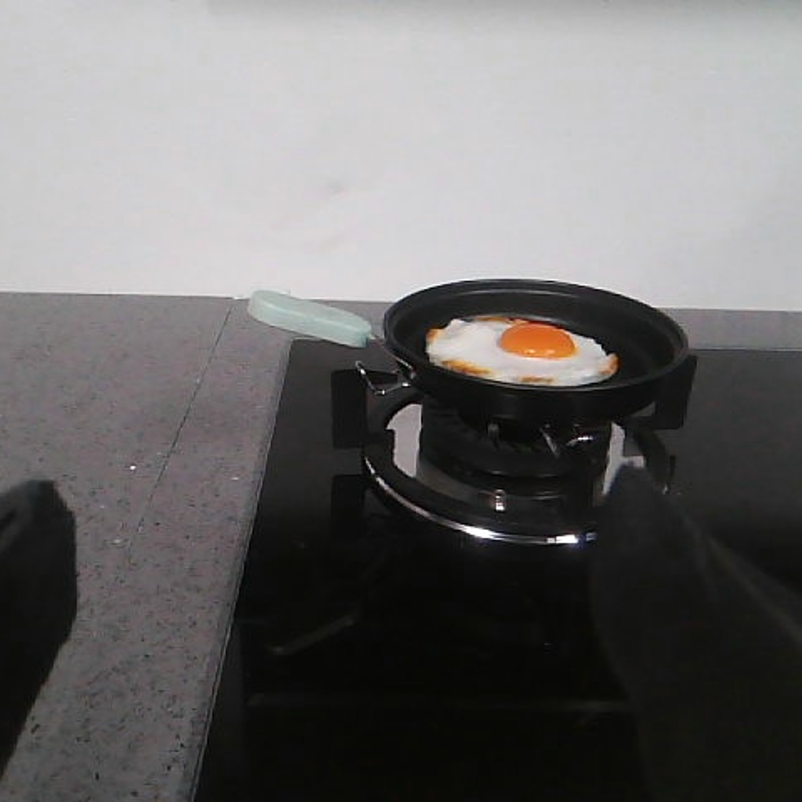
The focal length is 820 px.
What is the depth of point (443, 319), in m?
0.52
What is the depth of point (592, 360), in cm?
46.0
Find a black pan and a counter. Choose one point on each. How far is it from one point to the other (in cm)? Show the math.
Black pan: at (542, 401), depth ~ 38.8 cm
Counter: at (9, 403), depth ~ 55.5 cm
Gap in the image plane ~ 32.2 cm
Depth gap = 55.5 - 38.8 = 16.7 cm
Total distance = sqrt(gap in the image plane**2 + depth gap**2) = sqrt(32.2**2 + 16.7**2) = 36.3 cm
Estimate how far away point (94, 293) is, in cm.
74.3
